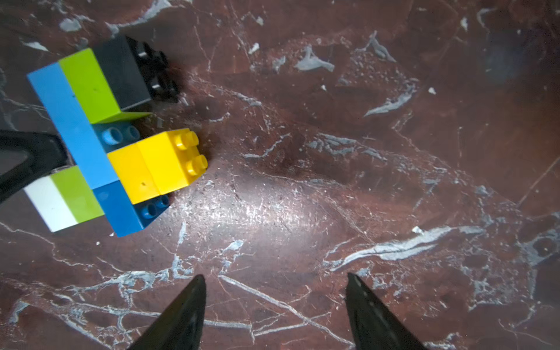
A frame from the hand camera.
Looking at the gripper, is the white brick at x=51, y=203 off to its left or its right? left
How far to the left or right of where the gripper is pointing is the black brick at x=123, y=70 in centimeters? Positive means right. -8.2
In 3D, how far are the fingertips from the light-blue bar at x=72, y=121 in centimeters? 13.9
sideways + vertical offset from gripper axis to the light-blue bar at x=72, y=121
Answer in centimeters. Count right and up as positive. [-11.5, 6.3]
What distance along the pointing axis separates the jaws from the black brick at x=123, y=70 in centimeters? 5.2
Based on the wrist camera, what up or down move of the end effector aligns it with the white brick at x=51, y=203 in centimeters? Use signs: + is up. 1.8
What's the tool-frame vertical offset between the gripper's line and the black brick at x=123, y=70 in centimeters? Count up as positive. 8.7
